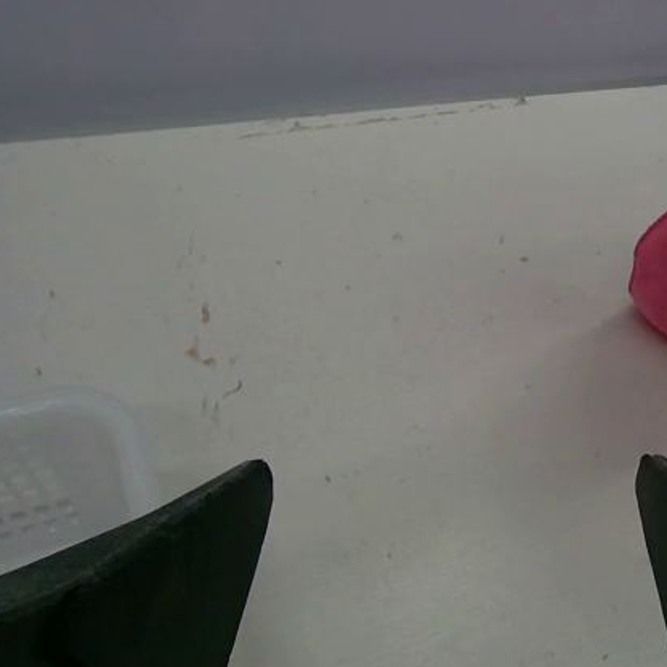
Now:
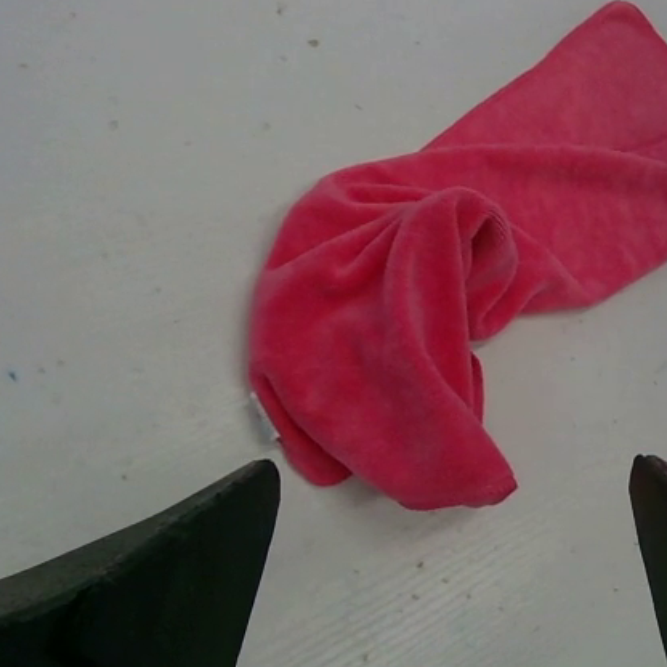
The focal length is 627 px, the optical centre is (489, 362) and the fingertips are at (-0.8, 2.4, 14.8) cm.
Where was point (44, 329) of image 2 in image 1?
[347, 449]
